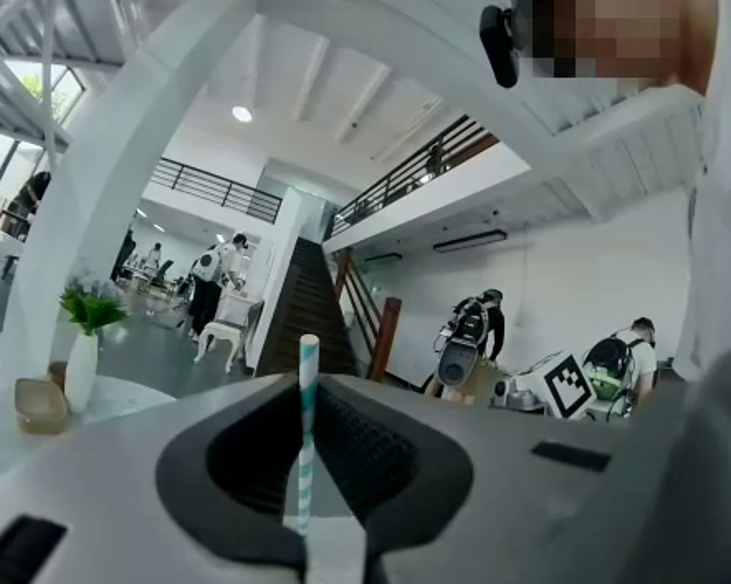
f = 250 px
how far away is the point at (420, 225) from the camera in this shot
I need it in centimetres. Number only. 340.3
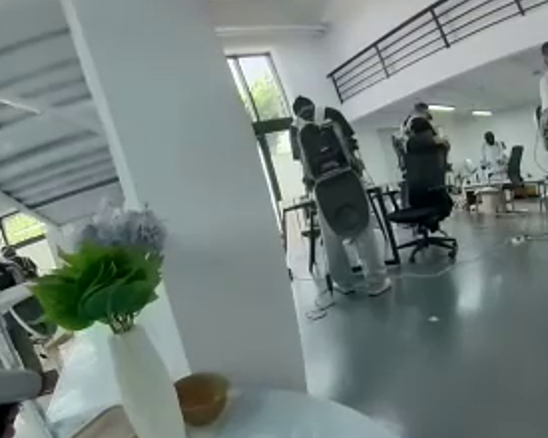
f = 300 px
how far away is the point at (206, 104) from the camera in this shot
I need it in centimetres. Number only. 57.0
